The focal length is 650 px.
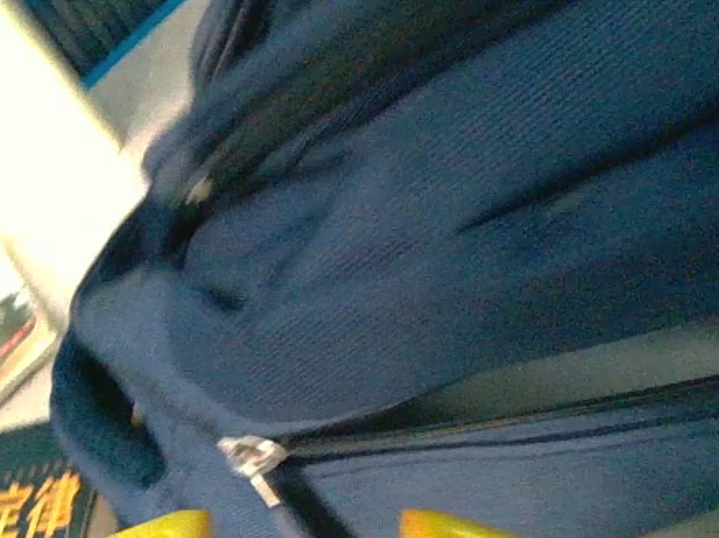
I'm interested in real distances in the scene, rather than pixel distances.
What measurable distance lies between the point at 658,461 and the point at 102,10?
0.724 metres

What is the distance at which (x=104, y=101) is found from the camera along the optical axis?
1.948 ft

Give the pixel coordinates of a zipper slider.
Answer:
(257,459)

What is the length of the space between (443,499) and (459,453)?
12mm

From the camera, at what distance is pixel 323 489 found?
0.484 feet

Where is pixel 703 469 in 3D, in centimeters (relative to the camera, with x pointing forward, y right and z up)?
(14.0, 7.2, -4.2)

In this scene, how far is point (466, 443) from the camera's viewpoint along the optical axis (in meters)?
0.142

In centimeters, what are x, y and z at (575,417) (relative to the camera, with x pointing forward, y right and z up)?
(14.0, 4.6, -3.2)

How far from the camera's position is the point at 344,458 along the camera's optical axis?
146mm

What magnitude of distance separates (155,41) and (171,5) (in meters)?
0.096

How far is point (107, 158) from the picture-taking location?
492 mm

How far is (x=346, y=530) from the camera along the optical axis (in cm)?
15.2

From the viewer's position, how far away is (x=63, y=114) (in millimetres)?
458

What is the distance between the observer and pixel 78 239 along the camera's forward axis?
0.434m

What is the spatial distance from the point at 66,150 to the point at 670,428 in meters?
0.454
